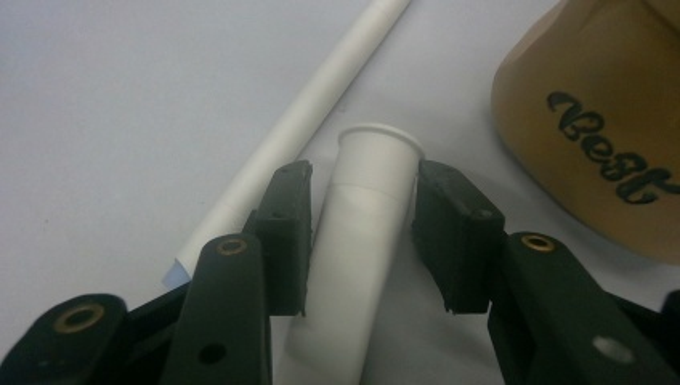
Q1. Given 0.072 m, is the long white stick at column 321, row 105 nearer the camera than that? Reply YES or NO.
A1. NO

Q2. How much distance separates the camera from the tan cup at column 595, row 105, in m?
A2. 0.07

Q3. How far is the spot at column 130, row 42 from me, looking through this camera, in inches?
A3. 6

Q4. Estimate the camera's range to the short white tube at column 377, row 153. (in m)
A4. 0.08

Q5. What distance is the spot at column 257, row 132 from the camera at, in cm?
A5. 13

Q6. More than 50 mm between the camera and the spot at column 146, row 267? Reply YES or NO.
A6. YES

